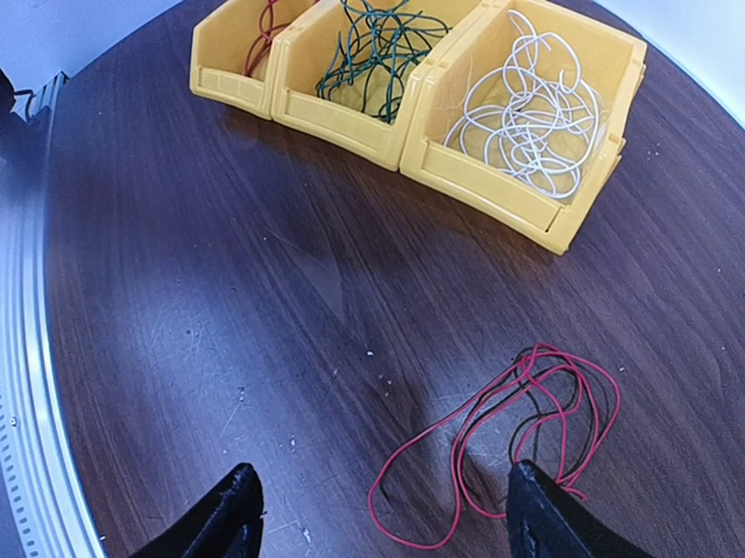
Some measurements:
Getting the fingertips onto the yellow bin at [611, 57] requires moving 17.5 centimetres right, 14.7 centimetres up and 21.7 centimetres forward.
